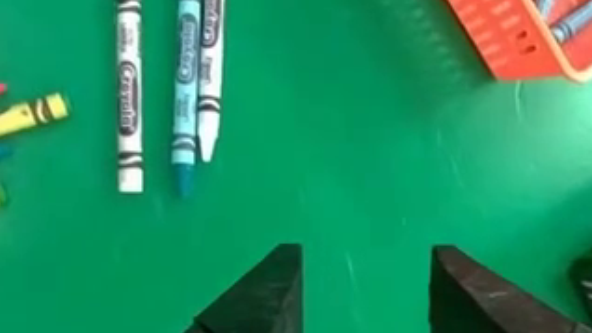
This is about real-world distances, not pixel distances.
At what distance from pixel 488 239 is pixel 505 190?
0.083 feet

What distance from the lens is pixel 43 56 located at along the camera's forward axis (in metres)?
0.23

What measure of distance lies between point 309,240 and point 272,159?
37 mm

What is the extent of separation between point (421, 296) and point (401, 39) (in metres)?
0.12

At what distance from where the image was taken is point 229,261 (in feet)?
0.79

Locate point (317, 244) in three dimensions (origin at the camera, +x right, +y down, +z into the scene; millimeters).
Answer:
(9, 33, 252)

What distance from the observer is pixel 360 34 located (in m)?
0.27

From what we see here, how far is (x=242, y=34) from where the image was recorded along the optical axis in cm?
25.5

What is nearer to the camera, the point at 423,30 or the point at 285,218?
the point at 285,218

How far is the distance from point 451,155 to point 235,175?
0.10m

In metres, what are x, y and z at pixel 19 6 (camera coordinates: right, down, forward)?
(-0.103, -0.060, 0.230)

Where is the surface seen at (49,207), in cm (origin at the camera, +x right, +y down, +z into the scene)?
(-8.9, 1.5, 22.3)

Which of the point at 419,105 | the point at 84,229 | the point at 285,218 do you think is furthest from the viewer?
the point at 419,105

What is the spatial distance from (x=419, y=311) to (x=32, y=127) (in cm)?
17.3

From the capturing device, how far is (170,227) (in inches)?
9.25

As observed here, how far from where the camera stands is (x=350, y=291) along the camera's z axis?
0.25 m

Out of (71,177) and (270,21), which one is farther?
(270,21)

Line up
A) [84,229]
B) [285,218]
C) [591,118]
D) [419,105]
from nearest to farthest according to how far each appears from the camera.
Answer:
[84,229] < [285,218] < [419,105] < [591,118]

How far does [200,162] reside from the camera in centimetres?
24.2

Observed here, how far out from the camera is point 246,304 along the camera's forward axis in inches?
3.16

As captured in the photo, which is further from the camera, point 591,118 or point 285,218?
point 591,118

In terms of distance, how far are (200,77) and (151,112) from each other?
0.077ft

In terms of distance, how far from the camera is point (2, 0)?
0.23 m
